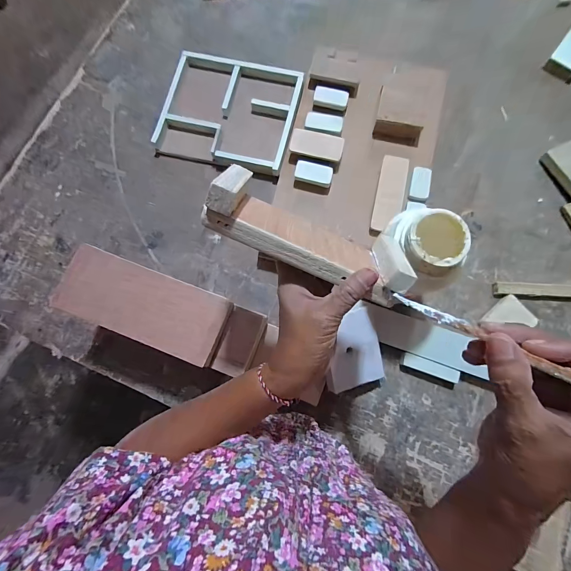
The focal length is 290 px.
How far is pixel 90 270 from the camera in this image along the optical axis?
1.157ft

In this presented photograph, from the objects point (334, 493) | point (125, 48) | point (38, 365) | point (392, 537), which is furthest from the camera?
point (38, 365)

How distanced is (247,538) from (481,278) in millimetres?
472

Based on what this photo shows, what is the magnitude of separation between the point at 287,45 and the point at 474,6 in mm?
369

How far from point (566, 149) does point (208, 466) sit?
2.356ft

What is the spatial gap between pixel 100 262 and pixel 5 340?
1.699 meters

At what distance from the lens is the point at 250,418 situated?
265 mm

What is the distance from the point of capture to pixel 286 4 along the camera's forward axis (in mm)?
581

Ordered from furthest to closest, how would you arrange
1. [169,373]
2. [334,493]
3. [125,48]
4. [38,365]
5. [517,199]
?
1. [38,365]
2. [125,48]
3. [517,199]
4. [169,373]
5. [334,493]

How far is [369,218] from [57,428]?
173.6 centimetres

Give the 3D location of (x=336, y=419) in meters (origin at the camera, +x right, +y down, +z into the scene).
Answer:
(0.074, 0.196, 0.430)

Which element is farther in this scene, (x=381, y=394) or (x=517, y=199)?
(x=517, y=199)

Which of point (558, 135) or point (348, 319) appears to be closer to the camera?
point (348, 319)

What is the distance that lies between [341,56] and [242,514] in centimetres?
67.9

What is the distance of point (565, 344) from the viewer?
161 millimetres

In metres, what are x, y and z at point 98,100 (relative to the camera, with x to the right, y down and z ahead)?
(-0.350, -0.345, 0.550)

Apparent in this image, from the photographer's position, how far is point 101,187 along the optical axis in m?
0.508

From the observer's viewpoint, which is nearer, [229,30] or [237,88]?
[237,88]

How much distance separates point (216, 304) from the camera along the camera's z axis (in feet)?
1.138

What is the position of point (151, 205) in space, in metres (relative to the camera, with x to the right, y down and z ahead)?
(-0.228, -0.136, 0.503)

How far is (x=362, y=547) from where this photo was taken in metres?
0.213

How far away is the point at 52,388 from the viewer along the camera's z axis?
1.397 m

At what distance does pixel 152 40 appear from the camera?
1.854 feet
